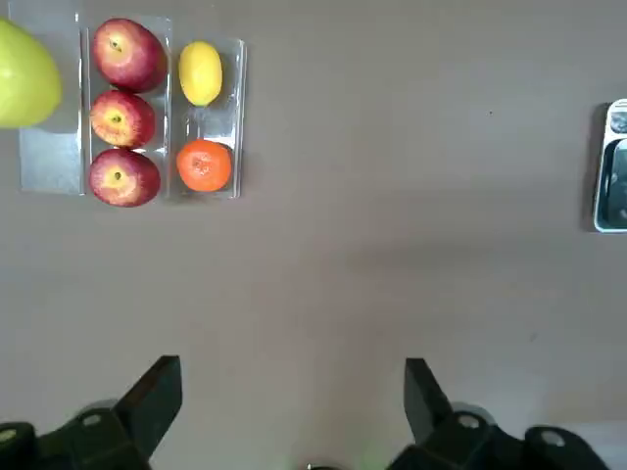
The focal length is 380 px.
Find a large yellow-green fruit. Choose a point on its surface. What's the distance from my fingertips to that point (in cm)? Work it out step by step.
Where the fingertips would meet: pixel (295, 363), depth ≈ 15.6 cm
Large yellow-green fruit: pixel (29, 72), depth ≈ 38.9 cm
Forward = object depth - fingertip depth = 38.9 - 15.6 = 23.3 cm
Right of the fingertips ≈ -28.6 cm
Down from the fingertips ≈ -22.4 cm
Distance = √(forward² + right² + down²) = √(23.3² + (-28.6)² + (-22.4)²) = 43.2 cm
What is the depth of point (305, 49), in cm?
56.5
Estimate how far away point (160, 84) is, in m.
0.500
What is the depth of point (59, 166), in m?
0.475
